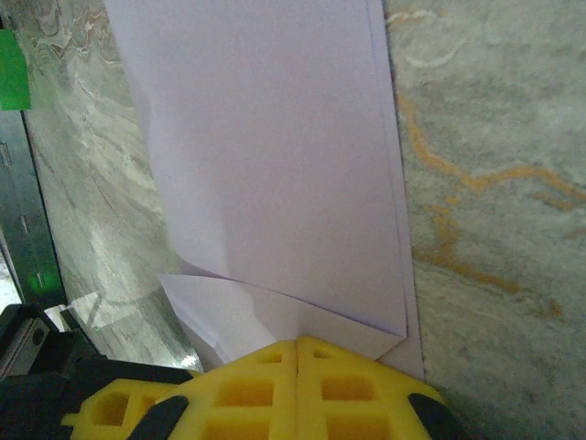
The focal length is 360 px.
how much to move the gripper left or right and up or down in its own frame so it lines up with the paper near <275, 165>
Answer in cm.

0.5 cm left and 4.8 cm up

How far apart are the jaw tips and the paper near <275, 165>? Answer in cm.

5.0 cm

